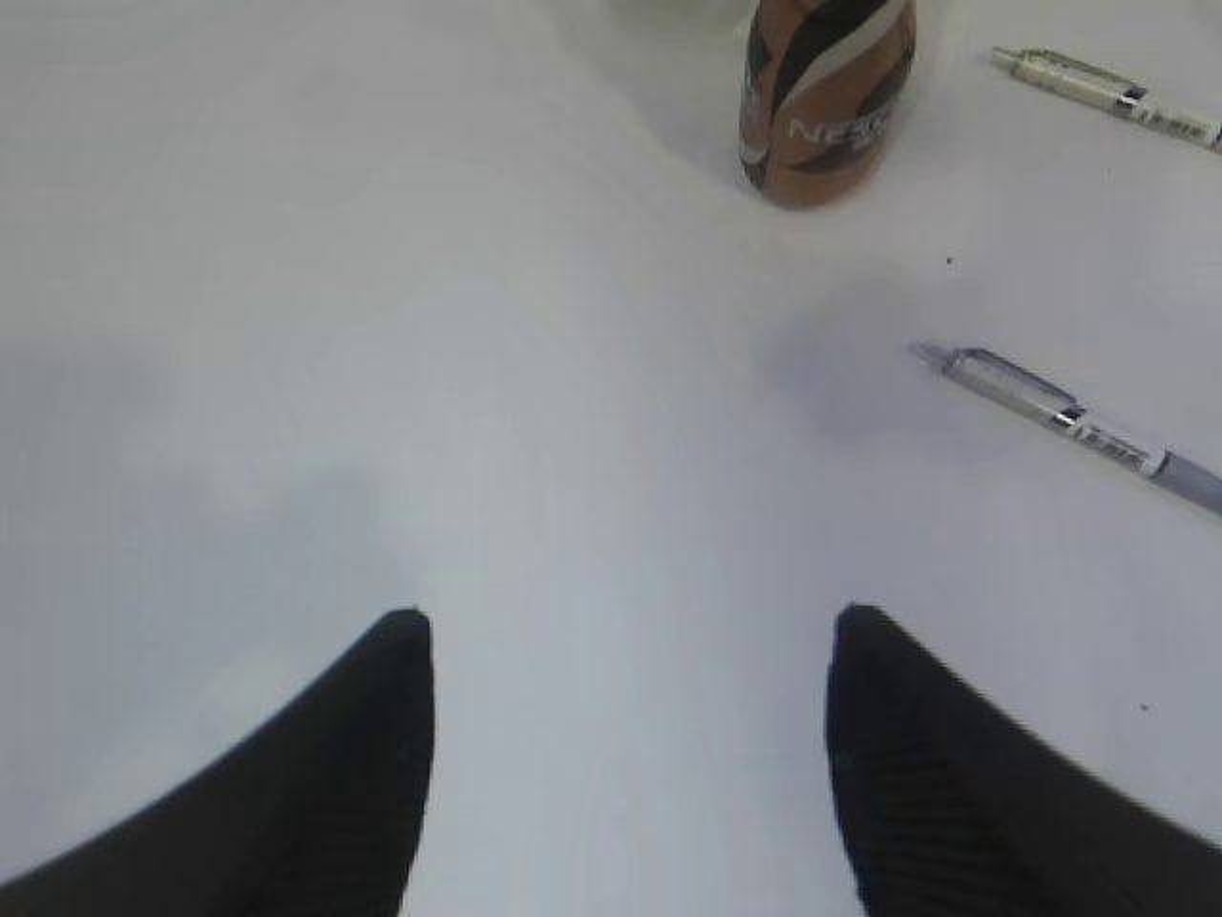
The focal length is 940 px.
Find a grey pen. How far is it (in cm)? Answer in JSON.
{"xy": [986, 373], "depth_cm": 36.0}
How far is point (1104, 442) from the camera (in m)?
0.352
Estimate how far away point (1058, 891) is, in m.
0.064
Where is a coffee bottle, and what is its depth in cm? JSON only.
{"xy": [829, 62], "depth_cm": 29.9}
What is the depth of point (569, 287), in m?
0.388
